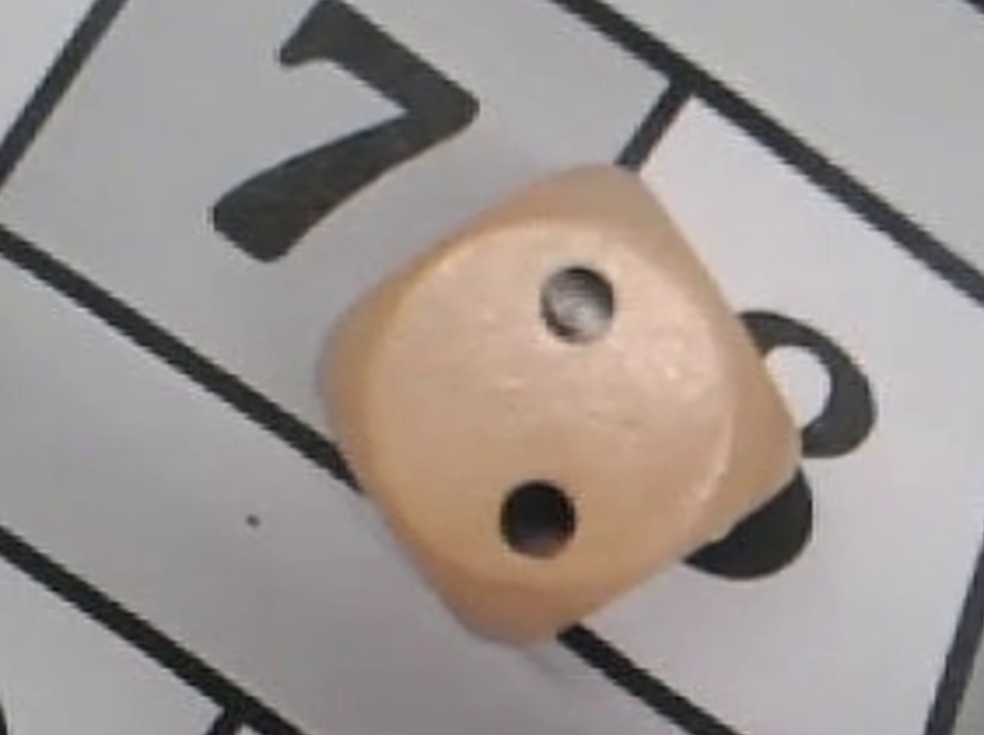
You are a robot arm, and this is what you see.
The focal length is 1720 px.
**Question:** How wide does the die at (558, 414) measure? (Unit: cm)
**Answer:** 2.9 centimetres.

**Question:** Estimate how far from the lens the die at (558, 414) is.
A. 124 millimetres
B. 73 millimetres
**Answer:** A

